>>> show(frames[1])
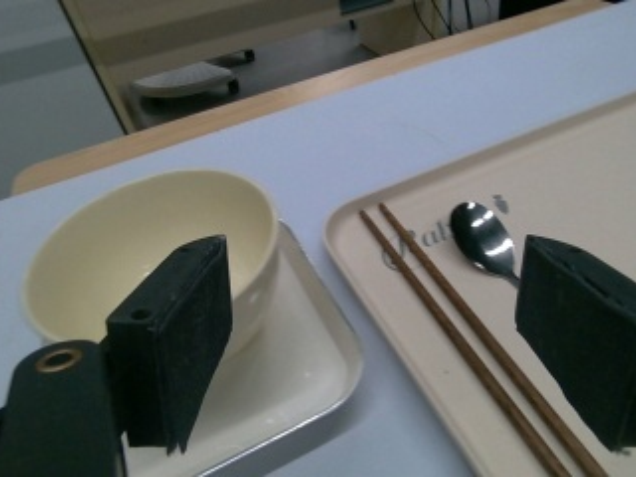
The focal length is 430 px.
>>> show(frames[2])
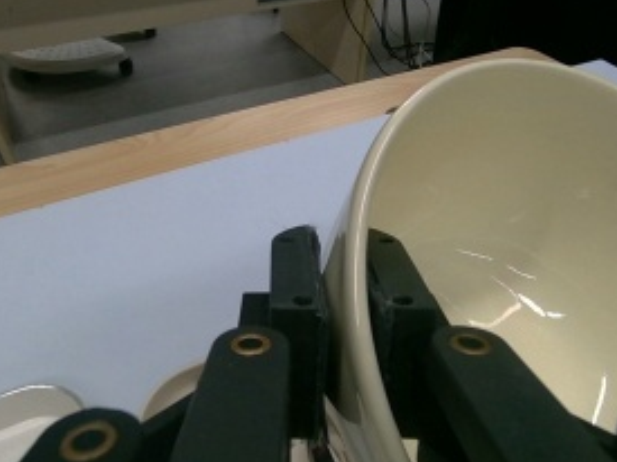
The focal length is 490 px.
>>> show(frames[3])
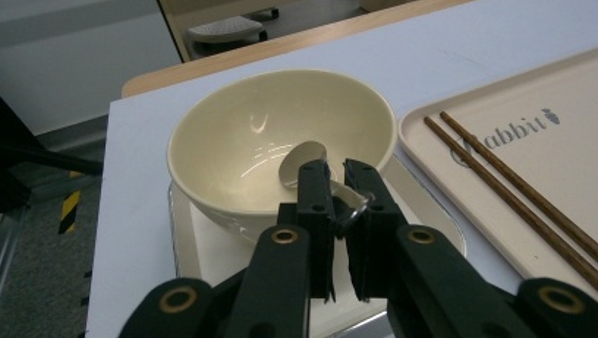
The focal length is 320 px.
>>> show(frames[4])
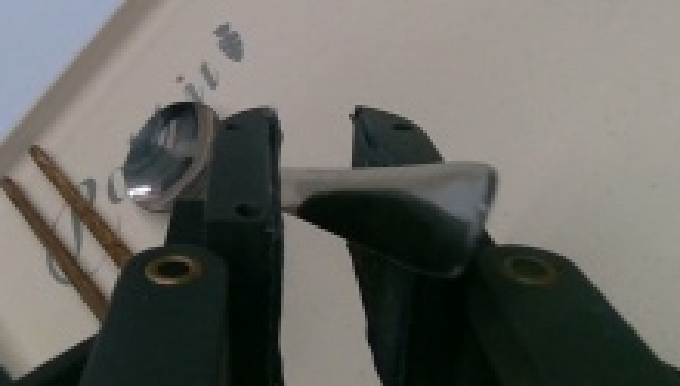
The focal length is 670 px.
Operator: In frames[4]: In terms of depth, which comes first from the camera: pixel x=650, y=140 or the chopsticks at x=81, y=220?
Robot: Pixel x=650, y=140 is nearer.
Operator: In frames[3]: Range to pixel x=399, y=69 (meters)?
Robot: Looks like 0.321m.
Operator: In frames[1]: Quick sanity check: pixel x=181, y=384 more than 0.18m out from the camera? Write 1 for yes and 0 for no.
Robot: 0
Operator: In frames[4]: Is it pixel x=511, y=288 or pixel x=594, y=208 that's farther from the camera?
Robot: Probably pixel x=594, y=208.
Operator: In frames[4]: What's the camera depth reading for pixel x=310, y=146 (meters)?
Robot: That's 0.192m.
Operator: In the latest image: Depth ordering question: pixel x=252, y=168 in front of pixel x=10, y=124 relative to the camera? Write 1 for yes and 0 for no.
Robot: 1
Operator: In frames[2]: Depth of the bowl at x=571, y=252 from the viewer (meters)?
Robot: Its depth is about 0.143m.
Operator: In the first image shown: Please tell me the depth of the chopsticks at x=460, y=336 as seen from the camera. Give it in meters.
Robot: The depth is 0.218m.
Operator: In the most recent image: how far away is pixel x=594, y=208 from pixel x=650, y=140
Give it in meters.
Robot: Somewhere around 0.020m.
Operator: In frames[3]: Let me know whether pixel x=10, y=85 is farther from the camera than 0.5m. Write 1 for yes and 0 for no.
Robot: 1
